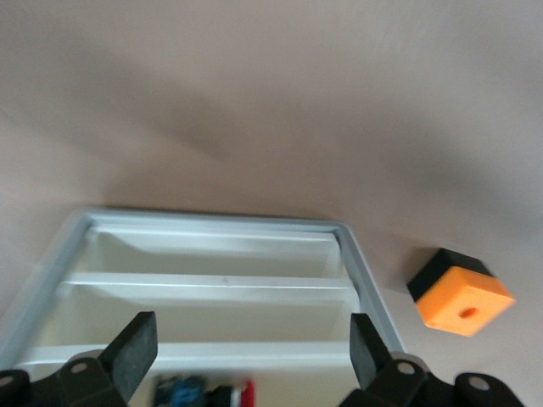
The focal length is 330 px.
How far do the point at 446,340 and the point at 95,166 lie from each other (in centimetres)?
57.9

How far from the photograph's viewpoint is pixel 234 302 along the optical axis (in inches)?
12.02

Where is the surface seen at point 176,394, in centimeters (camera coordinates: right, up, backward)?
(-7.4, -14.1, -24.5)

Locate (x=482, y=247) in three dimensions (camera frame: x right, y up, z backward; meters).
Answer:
(0.269, -0.052, -0.421)

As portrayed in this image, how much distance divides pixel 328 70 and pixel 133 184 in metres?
0.22

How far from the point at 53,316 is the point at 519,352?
720mm

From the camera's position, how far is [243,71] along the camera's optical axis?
0.908ft

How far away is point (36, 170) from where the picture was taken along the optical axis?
0.32m

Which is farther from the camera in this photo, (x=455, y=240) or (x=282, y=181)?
(x=455, y=240)

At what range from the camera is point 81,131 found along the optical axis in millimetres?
297

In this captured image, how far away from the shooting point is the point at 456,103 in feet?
1.00

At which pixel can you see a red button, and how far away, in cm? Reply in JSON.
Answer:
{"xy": [247, 394], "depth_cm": 25.9}

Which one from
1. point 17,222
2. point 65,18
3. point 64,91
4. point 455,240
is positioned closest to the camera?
point 65,18

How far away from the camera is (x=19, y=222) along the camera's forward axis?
0.35 m

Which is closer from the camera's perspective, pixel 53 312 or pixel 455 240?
pixel 53 312

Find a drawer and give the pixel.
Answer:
(213, 335)

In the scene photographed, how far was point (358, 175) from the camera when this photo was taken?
346 mm

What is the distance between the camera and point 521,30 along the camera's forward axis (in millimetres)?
272

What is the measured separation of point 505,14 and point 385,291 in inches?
13.30
